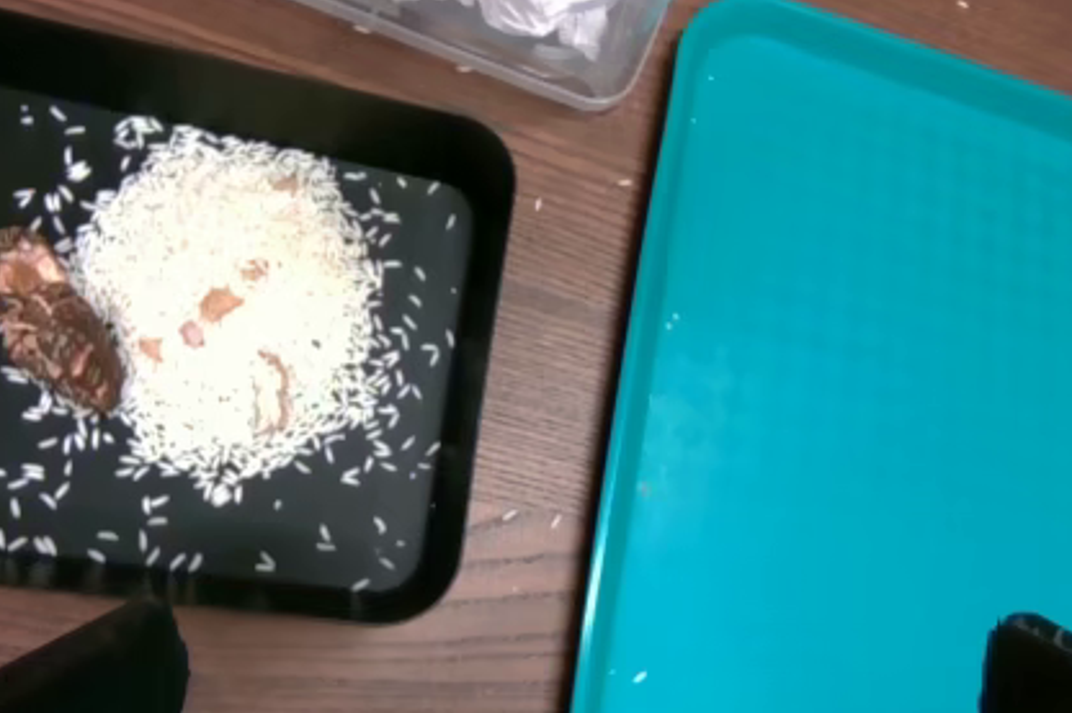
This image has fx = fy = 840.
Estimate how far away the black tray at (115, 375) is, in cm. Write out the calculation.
Real size ≈ 18.5 cm
Edge pixels: (95, 590), (144, 88)
Size in pixels = √((144 − 95)² + (590 − 88)²) = 504 px
Distance = focal length × real size / size in pixels = 840 × 18.5 / 504 = 30.8 cm
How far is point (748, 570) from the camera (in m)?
0.34
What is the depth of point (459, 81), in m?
0.37
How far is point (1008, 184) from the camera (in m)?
0.43
